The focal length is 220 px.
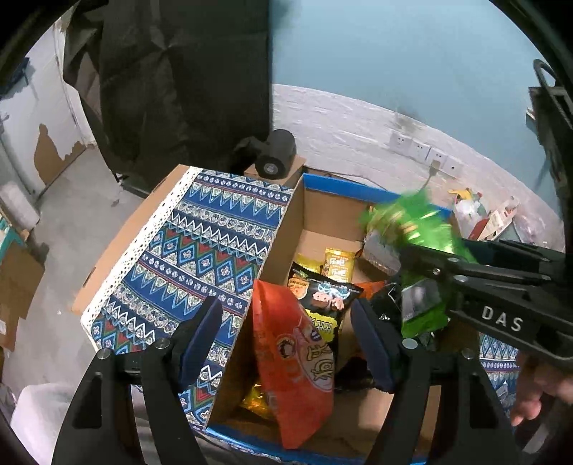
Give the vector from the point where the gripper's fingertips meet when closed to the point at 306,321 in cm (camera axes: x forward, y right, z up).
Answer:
(2.9, 1.6, -2.6)

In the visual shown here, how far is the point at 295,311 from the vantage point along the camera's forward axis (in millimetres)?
159

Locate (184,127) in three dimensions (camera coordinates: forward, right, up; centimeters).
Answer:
(45.9, -25.2, 28.8)

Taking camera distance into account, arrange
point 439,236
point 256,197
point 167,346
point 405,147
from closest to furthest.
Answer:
point 167,346 < point 439,236 < point 256,197 < point 405,147

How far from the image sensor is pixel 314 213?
33.1 centimetres

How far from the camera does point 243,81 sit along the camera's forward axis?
0.551 m

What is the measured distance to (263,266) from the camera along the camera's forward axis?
19.6 cm

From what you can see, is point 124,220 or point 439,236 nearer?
point 439,236

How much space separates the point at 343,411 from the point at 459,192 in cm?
85.2

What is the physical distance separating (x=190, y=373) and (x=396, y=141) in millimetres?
919

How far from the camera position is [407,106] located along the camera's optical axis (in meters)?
0.593

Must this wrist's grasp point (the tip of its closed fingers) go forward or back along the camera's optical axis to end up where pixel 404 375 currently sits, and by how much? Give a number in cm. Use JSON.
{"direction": "back", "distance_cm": 7.5}

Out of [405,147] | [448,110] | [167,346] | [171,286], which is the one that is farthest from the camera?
[405,147]

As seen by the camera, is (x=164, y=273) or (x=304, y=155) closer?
(x=164, y=273)

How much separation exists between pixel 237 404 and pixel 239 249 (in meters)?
0.231

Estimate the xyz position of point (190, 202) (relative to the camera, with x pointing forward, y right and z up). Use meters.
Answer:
(0.395, -0.182, 0.075)

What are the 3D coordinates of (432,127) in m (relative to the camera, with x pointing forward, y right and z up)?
(0.601, 0.550, 0.426)

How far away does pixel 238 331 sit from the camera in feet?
0.520

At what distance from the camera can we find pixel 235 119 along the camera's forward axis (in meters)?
0.629

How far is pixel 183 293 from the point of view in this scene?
0.297 meters

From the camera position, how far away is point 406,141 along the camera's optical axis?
2.291ft

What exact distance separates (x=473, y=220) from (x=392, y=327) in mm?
808

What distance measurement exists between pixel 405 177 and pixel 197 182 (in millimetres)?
824

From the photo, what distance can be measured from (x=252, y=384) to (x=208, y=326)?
0.156m

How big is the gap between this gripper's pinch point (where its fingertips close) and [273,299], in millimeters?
22

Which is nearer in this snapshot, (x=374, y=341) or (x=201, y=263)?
(x=374, y=341)

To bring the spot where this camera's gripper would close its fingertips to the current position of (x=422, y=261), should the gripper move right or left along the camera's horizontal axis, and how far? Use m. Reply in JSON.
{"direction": "right", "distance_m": 0.086}
